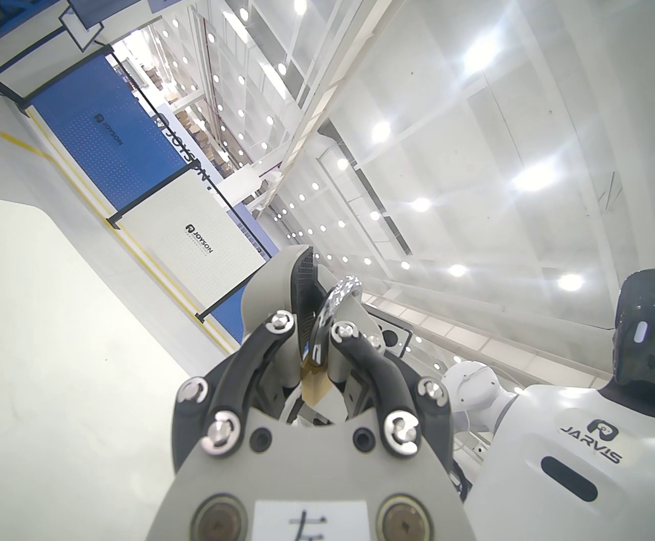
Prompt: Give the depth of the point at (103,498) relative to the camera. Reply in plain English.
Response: The depth is 23 cm.

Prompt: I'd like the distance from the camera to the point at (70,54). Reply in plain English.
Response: Estimated at 198 cm.

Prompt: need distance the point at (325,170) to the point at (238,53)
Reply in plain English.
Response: Roughly 342 cm.

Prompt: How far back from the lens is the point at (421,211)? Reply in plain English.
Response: The depth is 530 cm.

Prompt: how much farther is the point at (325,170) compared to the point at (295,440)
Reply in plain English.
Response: Close to 667 cm.

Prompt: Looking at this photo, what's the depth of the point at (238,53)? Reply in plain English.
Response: 553 cm from the camera.

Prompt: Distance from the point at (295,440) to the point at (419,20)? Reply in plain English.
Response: About 483 cm apart.

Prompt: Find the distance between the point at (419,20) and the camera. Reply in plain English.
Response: It's roughly 311 cm from the lens.

